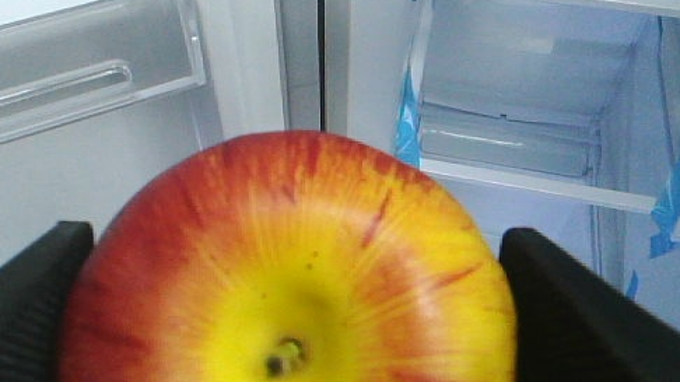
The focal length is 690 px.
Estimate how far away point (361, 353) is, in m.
0.092
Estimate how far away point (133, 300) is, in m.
0.094
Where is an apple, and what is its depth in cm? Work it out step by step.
Position in the image: (291, 300)
Endpoints: (70, 295), (510, 295)
Size in pixels = 510 - 70 = 440 px
Physical size ~ 6.3 cm
Depth = focal length * physical size / size in pixels = 690 * 6.3 / 440 = 9.9 cm
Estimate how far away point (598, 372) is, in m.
0.085
